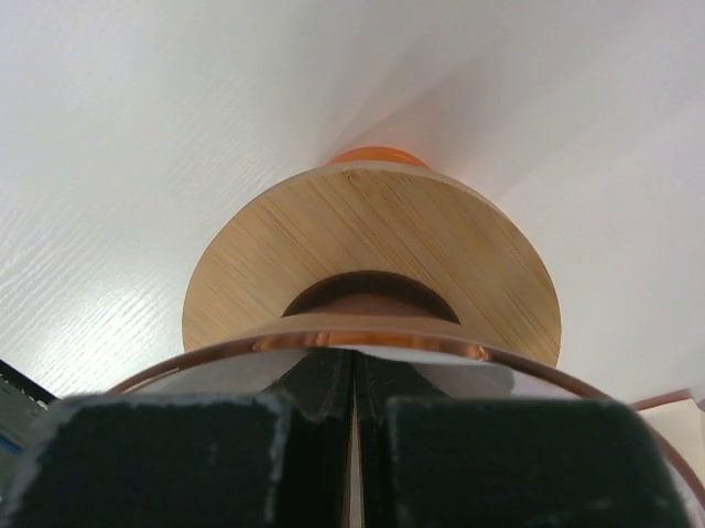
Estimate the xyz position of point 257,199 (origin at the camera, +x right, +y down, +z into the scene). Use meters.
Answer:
(-0.028, -0.019, 0.120)

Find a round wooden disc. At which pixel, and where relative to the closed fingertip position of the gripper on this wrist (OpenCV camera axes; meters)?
[375, 237], offset (0.006, -0.026, -0.026)

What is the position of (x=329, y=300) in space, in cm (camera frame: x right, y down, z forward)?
(-0.8, 1.0, 12.9)

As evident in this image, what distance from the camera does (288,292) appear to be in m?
0.13

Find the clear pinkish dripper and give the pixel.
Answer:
(375, 341)

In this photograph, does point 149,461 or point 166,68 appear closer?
point 149,461

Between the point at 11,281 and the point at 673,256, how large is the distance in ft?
1.44

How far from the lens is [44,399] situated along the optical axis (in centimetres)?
33.7

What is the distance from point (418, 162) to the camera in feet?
0.80

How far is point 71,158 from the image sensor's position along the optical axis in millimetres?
257

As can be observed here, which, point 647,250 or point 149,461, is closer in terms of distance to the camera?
point 149,461

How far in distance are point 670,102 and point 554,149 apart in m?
0.06

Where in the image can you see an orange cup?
(372, 156)

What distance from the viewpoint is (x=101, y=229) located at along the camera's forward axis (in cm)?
27.5

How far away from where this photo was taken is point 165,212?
0.27 m

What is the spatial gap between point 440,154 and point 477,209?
0.14 meters

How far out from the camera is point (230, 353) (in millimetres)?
105

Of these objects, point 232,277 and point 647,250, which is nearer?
point 232,277

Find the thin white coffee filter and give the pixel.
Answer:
(485, 380)

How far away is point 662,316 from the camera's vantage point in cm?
28.4

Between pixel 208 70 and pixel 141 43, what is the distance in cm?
3.8
